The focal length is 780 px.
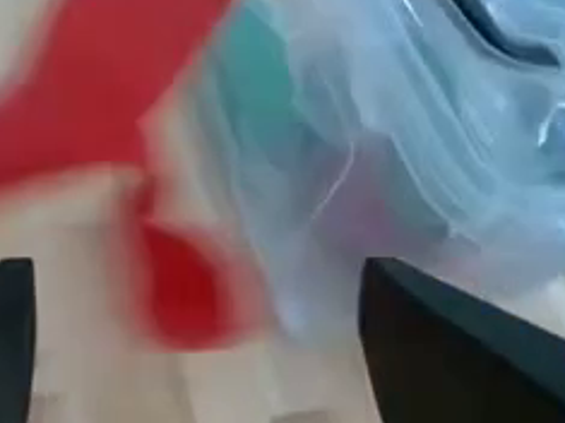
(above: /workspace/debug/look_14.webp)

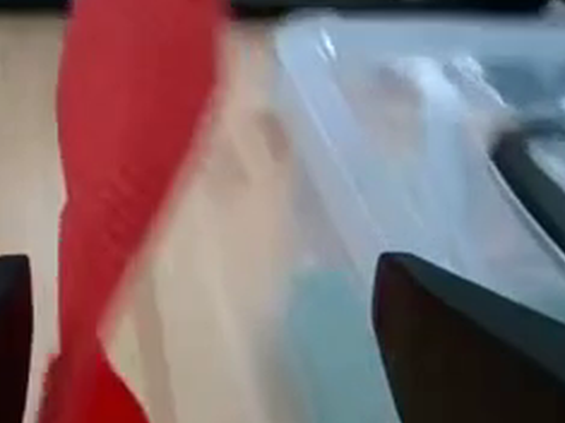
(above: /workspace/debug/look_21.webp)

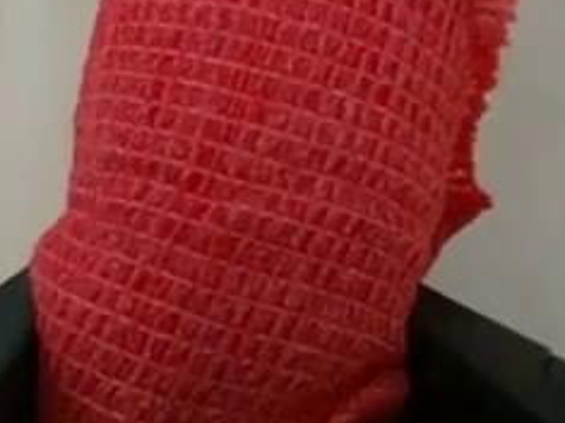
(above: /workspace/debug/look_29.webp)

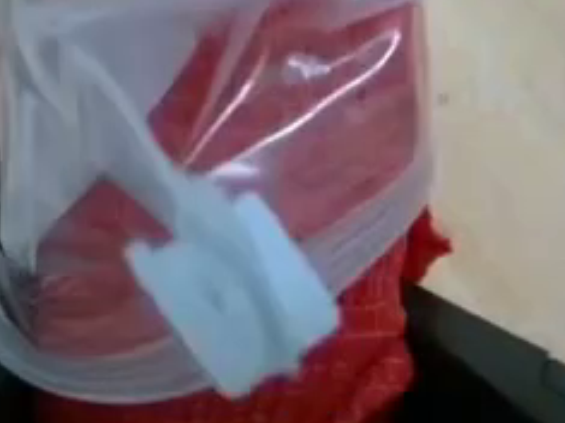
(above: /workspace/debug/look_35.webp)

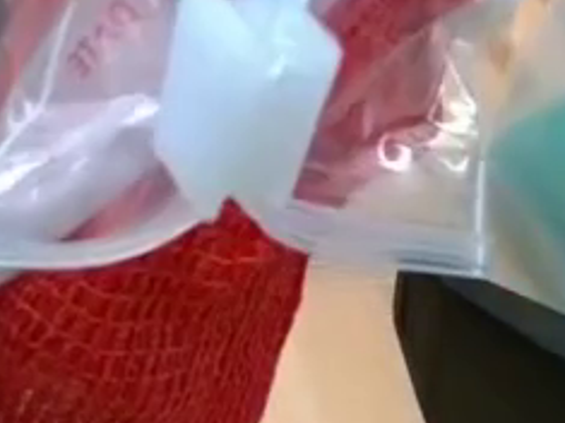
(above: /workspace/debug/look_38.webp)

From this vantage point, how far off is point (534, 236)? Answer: About 350 millimetres.
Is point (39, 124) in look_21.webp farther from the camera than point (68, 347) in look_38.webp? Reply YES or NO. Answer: YES.
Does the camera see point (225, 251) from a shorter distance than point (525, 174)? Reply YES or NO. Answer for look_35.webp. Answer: YES.
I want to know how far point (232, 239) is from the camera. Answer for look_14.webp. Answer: About 411 millimetres.
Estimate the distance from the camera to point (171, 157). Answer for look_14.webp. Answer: About 420 millimetres.
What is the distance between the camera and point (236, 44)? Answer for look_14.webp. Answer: About 429 millimetres.
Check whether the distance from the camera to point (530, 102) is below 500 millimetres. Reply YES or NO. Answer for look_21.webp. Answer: YES.
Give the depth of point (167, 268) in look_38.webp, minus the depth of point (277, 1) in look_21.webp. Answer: -584 millimetres.
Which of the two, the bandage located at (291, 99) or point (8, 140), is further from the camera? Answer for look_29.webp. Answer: Point (8, 140).
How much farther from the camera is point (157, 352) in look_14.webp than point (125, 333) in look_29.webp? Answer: 282 millimetres.
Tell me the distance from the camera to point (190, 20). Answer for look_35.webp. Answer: About 73 millimetres.
